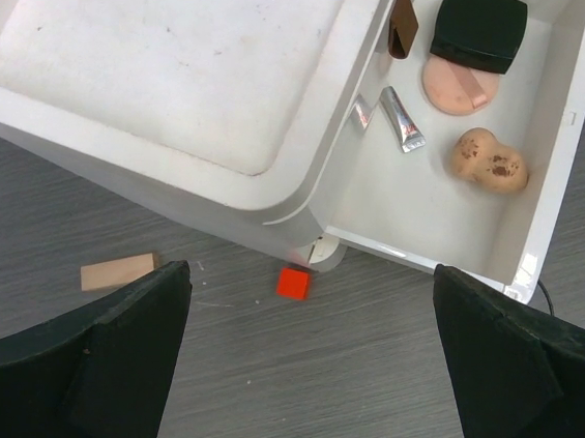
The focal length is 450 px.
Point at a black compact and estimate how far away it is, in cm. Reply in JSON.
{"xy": [480, 17], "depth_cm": 34.0}
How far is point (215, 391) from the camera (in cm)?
41.1
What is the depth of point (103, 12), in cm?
22.4
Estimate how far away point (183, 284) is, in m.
0.145
